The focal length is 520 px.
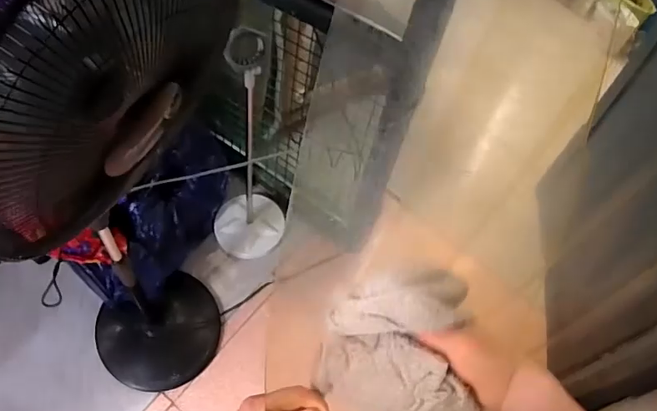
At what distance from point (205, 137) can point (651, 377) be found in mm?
1386

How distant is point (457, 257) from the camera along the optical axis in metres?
1.538

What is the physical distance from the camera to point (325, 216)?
4.767 ft

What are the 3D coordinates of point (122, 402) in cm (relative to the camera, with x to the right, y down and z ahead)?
(-60.7, 54.9, 133.1)

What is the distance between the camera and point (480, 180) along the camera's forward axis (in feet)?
4.742

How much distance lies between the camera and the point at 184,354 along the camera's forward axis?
140.7 centimetres

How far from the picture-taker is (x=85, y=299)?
1.450m

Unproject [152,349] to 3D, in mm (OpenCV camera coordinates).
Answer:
(-525, 411, 1418)

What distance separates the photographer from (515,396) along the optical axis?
0.375 m

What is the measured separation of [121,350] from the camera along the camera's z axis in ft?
4.759

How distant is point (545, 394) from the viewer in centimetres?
36.4

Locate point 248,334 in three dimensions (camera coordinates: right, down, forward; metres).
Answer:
(-0.231, 0.367, 1.430)

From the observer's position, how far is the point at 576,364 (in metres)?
1.362
